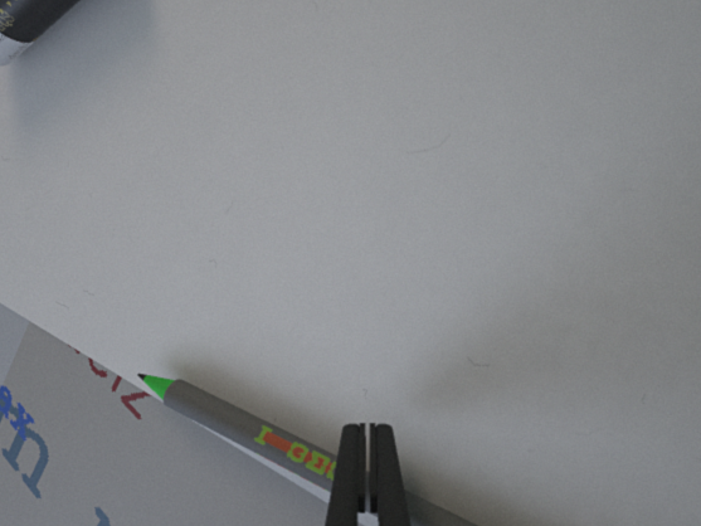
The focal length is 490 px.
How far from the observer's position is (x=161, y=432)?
0.542ft

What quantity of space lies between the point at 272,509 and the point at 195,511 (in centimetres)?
3.0

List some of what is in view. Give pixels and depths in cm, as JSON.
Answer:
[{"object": "pen", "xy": [321, 467], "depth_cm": 13.0}]

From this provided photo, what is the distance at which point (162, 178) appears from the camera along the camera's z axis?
0.518 feet

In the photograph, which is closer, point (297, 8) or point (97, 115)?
point (297, 8)

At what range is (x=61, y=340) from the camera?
0.18m

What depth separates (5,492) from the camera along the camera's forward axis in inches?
7.97

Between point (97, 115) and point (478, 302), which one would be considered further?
point (97, 115)

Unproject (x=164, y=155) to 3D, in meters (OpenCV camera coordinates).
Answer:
(-0.059, -0.034, 0.157)

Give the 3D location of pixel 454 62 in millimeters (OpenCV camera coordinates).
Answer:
(25, -49, 117)

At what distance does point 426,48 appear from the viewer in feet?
0.39

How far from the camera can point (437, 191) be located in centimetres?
12.1

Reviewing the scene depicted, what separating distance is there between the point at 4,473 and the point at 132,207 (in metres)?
0.13

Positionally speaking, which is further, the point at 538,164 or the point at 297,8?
the point at 297,8

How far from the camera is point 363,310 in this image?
13.1cm

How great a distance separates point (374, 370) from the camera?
13.1 centimetres

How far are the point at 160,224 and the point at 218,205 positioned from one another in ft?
0.08

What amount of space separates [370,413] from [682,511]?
72mm
